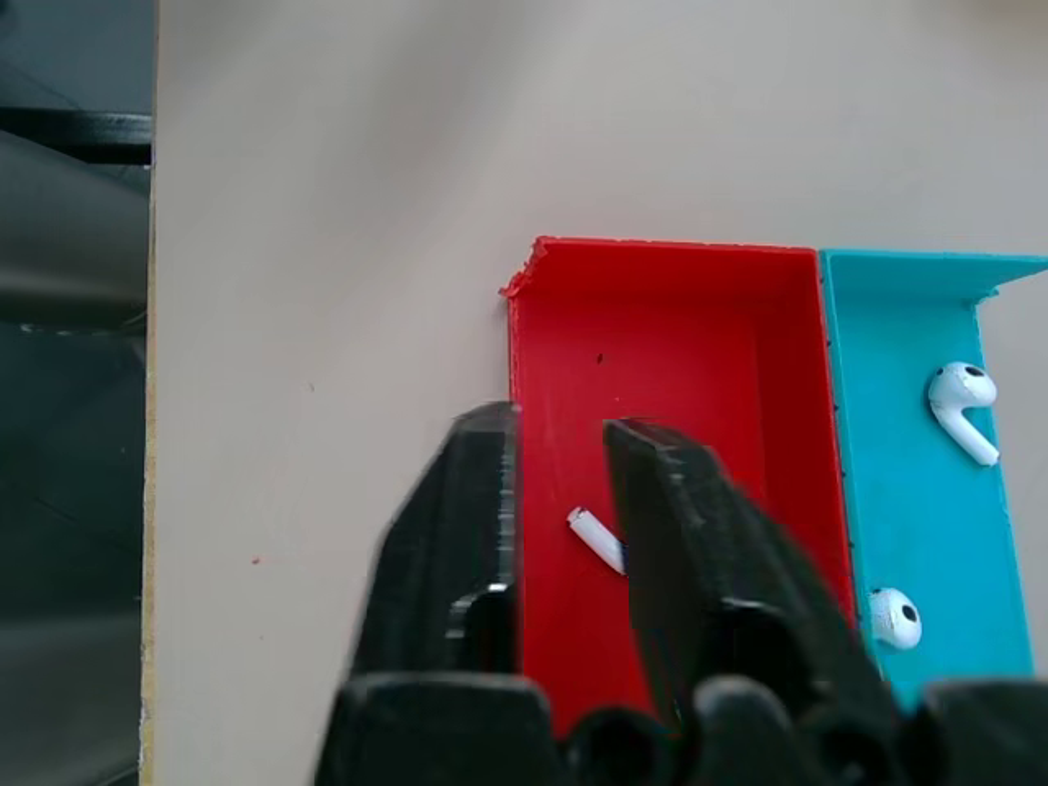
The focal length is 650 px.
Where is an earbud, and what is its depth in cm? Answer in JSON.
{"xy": [896, 621], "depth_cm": 16.5}
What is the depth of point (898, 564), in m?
0.180
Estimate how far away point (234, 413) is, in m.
0.167
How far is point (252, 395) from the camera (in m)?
0.168
